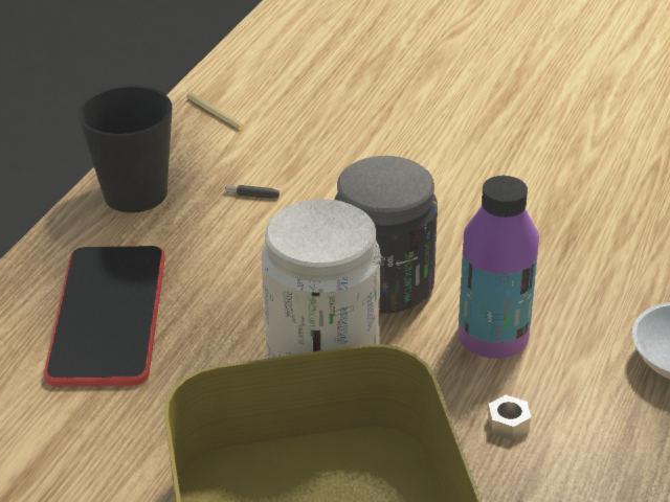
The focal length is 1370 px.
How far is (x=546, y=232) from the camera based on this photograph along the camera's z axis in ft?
3.585

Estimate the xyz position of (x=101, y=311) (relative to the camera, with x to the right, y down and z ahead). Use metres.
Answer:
(-0.173, 0.045, 1.011)

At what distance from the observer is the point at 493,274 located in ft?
3.056

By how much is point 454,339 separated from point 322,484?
17.1 cm

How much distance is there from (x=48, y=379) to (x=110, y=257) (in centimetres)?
13.7

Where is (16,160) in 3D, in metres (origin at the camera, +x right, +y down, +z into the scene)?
(-0.668, -0.190, 2.855)

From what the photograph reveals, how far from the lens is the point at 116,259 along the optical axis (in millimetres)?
1058

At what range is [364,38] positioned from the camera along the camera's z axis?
4.402 ft

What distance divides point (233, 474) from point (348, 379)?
0.317ft

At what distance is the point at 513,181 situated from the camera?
3.030 feet

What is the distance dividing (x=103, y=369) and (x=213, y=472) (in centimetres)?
12.5

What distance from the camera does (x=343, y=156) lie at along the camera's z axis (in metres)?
1.181

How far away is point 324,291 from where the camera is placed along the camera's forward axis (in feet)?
2.808

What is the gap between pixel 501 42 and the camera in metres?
1.331

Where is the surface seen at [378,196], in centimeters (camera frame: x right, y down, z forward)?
(3.1, -3.9, 96.8)

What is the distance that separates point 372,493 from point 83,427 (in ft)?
0.672

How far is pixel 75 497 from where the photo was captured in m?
0.878

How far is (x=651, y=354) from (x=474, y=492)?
0.248 metres
